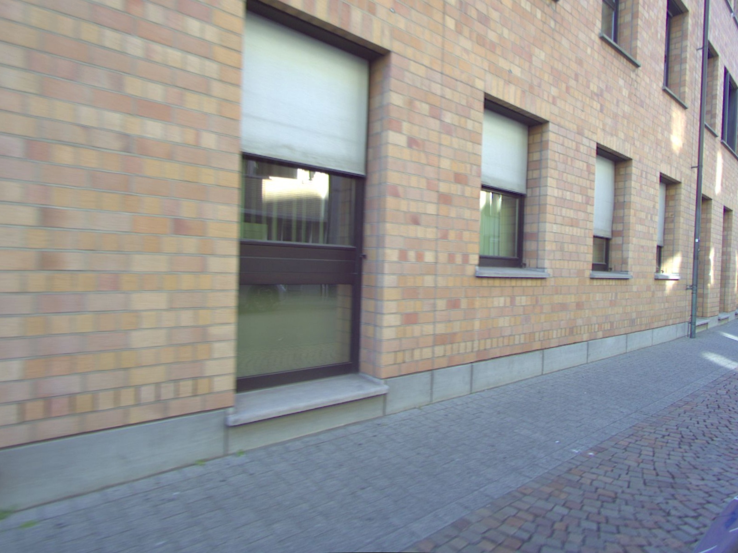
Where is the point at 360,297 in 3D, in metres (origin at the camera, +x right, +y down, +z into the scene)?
(-0.08, 0.21, 4.77)

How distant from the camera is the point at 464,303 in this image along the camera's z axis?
5.29 m

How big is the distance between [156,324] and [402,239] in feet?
7.86

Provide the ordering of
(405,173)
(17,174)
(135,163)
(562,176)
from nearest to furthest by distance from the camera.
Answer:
(17,174), (135,163), (405,173), (562,176)

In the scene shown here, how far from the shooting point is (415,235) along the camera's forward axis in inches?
188

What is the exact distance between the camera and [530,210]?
6.63 m

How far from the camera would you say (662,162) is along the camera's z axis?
9.13 m

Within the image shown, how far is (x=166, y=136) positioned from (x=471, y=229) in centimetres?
340

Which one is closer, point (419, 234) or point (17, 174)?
point (17, 174)

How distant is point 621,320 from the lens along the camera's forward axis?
8.10m

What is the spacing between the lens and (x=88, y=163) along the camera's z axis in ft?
9.63

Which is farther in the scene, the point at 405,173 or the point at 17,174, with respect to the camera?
the point at 405,173

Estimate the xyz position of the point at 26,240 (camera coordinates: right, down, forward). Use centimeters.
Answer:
(-201, -20, 274)

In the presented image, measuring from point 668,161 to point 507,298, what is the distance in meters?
6.21

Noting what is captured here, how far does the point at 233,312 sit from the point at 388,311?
57.7 inches

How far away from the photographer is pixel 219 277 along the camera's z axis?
3483 millimetres

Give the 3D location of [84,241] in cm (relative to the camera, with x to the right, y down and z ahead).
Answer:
(-178, -21, 292)

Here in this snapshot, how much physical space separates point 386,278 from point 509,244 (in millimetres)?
3046

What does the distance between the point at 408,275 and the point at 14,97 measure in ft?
10.9

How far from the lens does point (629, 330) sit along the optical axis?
8.38 m

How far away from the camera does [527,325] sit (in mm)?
6146

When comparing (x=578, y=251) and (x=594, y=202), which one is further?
(x=594, y=202)

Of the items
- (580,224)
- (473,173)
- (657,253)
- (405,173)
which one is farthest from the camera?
(657,253)
